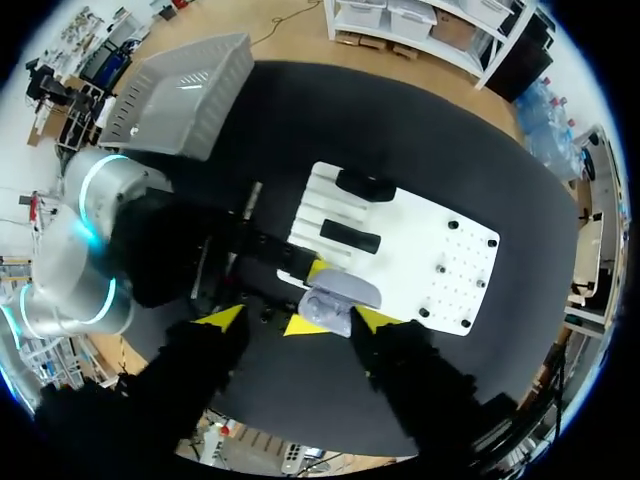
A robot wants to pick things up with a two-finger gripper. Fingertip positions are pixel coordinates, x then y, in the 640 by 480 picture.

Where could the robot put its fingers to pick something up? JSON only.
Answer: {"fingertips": [[357, 207], [370, 170]]}

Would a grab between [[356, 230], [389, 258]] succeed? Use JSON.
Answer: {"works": false, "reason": "slips"}

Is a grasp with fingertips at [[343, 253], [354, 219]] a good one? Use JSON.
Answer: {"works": true}

